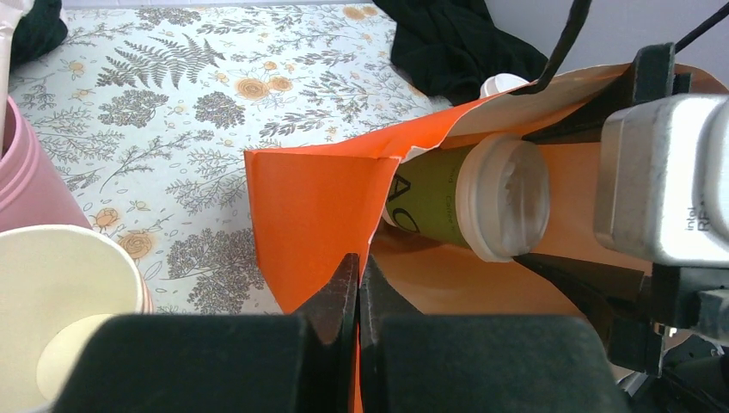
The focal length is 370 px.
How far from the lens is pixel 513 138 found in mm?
241

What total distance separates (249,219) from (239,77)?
0.720 feet

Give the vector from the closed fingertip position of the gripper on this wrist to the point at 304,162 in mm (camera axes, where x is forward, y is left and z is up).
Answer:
(45, 30, 44)

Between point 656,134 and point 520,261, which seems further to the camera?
point 520,261

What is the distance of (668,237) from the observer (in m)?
0.087

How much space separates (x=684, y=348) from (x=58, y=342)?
628mm

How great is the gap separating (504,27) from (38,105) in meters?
0.804

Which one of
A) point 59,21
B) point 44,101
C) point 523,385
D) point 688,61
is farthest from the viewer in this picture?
point 688,61

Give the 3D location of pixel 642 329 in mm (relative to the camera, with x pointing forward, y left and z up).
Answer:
(138, -104, -45)

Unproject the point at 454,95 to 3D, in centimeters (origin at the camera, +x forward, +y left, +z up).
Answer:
(59.2, -14.1, 18.5)

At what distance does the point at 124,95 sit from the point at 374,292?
45.0 cm

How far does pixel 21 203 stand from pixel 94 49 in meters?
0.336

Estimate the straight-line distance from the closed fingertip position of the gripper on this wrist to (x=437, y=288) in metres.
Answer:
0.160

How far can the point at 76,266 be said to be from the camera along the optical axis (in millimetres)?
210

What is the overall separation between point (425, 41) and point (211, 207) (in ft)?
1.616

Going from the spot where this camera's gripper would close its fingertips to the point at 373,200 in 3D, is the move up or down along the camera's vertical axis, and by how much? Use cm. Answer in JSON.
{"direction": "up", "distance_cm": 2.3}

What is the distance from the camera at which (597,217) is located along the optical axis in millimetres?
111

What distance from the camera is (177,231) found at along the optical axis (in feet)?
1.153

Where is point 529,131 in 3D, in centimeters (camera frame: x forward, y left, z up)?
(23.9, -10.6, 5.1)

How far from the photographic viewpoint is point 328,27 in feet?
2.012

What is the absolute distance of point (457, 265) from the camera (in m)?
0.301

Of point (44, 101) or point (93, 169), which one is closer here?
point (93, 169)

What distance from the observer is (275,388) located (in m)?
0.030

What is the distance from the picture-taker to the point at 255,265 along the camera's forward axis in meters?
0.357

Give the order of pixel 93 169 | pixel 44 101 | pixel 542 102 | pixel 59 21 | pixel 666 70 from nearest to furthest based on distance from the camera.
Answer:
1. pixel 666 70
2. pixel 542 102
3. pixel 93 169
4. pixel 44 101
5. pixel 59 21

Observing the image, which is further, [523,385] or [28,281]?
[28,281]

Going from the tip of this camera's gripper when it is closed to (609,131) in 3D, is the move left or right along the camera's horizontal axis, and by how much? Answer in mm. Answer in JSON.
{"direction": "right", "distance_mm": 72}
